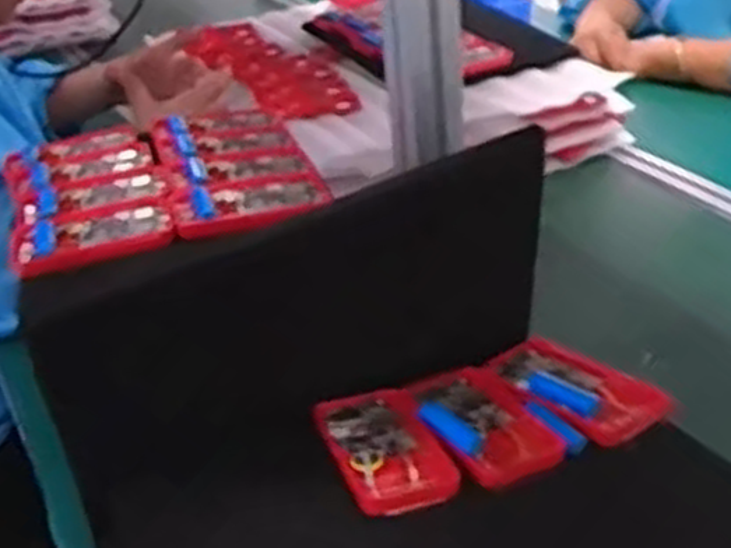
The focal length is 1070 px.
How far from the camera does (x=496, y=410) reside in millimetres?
716

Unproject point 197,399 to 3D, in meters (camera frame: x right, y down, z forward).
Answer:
(-0.105, 0.079, 0.671)

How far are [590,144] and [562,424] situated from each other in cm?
66.1

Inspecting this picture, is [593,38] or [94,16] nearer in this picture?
[593,38]

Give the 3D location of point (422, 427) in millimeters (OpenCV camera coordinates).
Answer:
(37, 100, 703)

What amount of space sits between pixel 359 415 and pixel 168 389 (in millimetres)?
135

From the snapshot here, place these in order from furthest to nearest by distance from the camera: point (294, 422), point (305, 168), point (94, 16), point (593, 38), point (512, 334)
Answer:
point (94, 16) → point (593, 38) → point (305, 168) → point (512, 334) → point (294, 422)

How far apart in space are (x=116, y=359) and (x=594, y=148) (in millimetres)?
814

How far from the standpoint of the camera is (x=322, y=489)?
26.01 inches

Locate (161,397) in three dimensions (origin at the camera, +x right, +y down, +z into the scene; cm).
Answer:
(-12.6, 7.6, 65.8)

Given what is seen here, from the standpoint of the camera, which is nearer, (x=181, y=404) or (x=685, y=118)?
(x=181, y=404)

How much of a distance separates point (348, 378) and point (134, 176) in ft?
0.961

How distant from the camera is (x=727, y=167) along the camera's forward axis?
158.5 cm

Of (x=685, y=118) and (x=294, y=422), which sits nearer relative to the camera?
(x=294, y=422)

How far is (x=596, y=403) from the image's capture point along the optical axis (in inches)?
27.48

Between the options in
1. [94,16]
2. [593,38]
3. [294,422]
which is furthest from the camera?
[94,16]

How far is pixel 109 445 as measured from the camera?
64.9 cm

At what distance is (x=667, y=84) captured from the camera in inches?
59.77

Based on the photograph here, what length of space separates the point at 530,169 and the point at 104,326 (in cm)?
28.6

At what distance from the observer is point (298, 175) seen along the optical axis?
0.883 m

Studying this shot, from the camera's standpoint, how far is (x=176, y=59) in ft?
4.637

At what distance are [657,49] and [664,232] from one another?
1.054 feet

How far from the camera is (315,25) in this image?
1.547 metres
